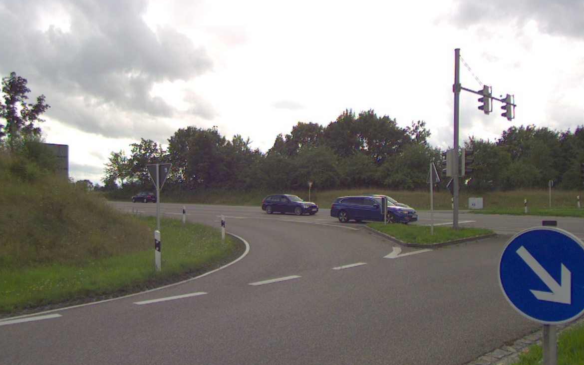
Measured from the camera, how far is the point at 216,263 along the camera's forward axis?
1304 cm

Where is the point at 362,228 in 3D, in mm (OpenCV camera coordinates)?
(3128, 2000, 22804)

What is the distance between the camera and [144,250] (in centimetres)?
1563

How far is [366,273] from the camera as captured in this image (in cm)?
1111

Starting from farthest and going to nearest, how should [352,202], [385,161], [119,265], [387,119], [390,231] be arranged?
[387,119]
[385,161]
[352,202]
[390,231]
[119,265]

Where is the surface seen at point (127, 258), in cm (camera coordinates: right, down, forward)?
(-468, 210, 1347)

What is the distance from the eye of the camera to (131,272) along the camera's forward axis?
10.4 meters

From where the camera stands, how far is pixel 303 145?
6470 cm

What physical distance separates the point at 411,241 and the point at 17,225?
12.7 metres

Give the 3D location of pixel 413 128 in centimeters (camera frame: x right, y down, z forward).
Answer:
(1834, -791, 7948)

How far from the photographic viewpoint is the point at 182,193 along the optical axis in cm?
7243

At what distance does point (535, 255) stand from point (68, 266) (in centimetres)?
1017

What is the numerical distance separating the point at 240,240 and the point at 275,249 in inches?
124

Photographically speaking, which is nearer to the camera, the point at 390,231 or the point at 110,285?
the point at 110,285

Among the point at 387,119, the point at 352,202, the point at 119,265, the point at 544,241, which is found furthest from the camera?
the point at 387,119

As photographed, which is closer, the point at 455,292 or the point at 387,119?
the point at 455,292

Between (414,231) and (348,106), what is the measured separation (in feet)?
207

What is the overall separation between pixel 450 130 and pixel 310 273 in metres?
13.5

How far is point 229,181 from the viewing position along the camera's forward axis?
71.1m

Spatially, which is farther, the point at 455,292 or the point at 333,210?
the point at 333,210

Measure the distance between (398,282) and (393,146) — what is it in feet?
226

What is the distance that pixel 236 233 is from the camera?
2108 cm

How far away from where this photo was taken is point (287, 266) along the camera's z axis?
1225 cm
